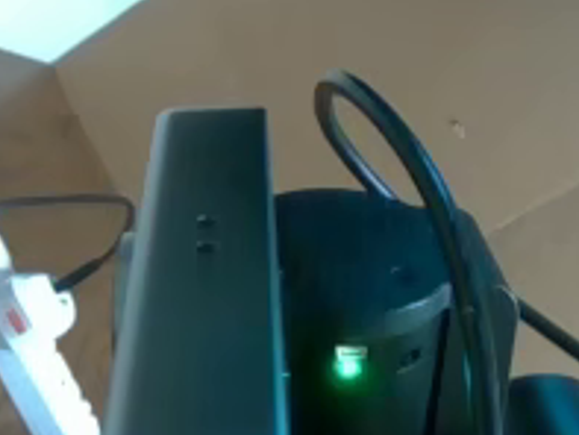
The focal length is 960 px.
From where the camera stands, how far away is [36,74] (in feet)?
3.471

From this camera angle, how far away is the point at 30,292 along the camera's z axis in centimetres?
64.7

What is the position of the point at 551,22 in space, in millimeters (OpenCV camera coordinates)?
(256, -190, 976)

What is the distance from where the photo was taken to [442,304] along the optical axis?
218mm

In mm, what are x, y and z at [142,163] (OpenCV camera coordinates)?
(-167, -60, 1085)

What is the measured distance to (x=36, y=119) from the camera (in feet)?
3.244

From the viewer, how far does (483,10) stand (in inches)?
39.06

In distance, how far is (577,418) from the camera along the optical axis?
28.7cm

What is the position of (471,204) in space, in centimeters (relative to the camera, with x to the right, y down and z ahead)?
(18.3, -1.1, 98.4)

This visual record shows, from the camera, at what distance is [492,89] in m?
0.987

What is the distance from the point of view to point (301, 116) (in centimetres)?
103.3

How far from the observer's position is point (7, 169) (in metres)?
0.861
